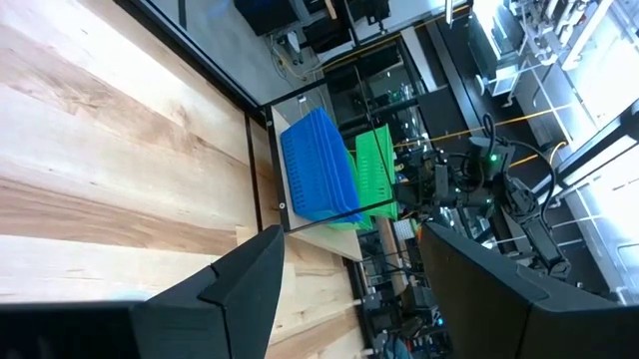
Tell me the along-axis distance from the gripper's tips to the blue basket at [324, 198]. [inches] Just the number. 11.2
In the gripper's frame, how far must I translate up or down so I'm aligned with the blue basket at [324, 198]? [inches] down 4.1
